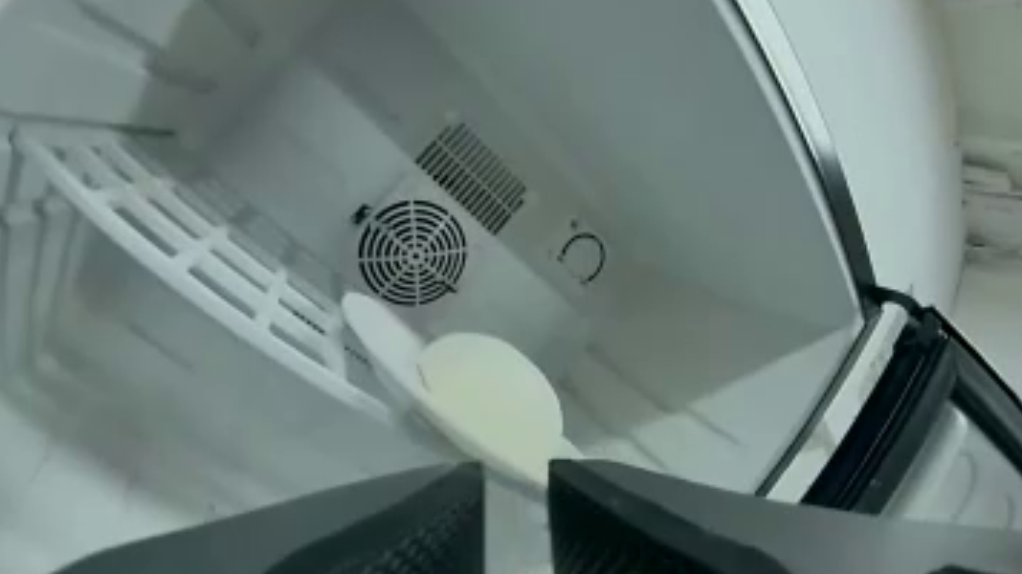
- the round fan grille @ x=414, y=245 z distance from camera (centimeters): 30.0
- the round fan grille @ x=414, y=245 width across (centimeters): 7.6
